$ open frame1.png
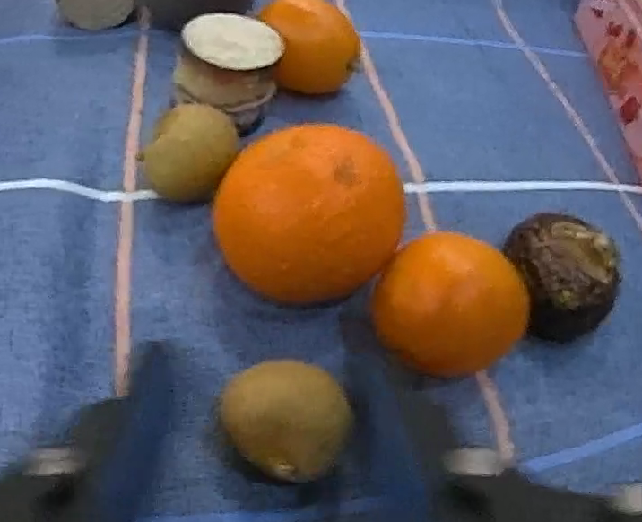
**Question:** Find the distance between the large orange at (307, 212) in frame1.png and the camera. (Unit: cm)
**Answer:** 11.5

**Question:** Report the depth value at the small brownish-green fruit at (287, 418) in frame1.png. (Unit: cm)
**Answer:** 10.2

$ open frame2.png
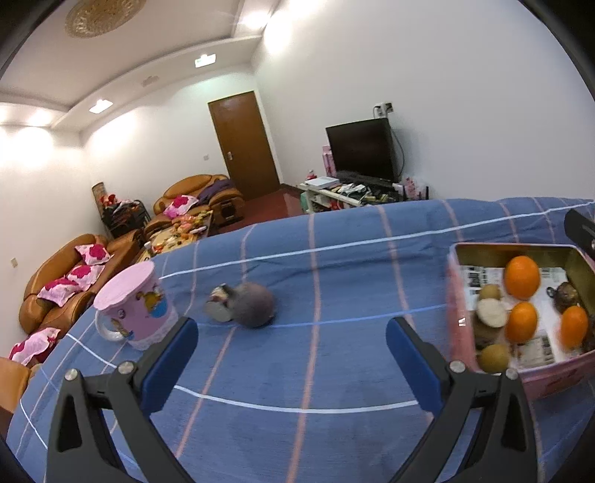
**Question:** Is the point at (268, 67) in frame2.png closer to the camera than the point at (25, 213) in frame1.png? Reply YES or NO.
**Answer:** NO

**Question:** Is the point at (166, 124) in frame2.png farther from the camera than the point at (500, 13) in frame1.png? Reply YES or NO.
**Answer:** YES

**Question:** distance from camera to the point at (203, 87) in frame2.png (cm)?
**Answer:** 312.1

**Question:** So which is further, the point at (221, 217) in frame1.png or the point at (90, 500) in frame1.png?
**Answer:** point at (221, 217) in frame1.png

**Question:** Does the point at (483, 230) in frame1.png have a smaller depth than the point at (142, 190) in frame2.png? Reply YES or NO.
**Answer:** YES

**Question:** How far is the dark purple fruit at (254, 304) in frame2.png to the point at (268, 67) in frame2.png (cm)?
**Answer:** 383.0

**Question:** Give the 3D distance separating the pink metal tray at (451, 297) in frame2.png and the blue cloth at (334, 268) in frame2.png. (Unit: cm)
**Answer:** 13.0

